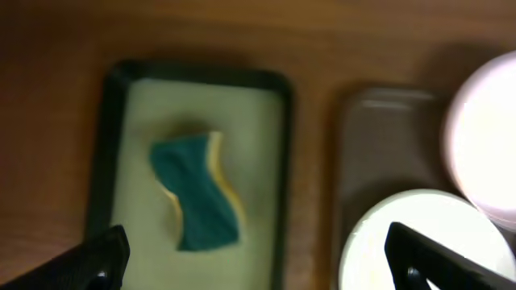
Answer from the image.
gripper pushed 0.1 m where it points... still short of the tray located at (379, 145)?
Options: No | Yes
Yes
With respect to the gripper, is the tray located at (379, 145) located on the left or on the right?
Options: right | left
right
Lateral offset, tool tip to the plate located at (372, 256)?
Options: left: 0.126 m | right: 0.126 m
right: 0.126 m
How much lateral travel brings the tool tip in line with the sponge located at (197, 193)?
Options: left: 0.058 m | right: 0.058 m
left: 0.058 m
Question for the scene: gripper goes 0.3 m ahead in its facing direction — is the plate located at (372, 256) still beyond it?
Options: No | Yes
No
How far forward is the sponge located at (197, 193), measured from the fingertips along where the gripper points?
Options: 0.136 m | 0.092 m | 0.062 m
0.136 m
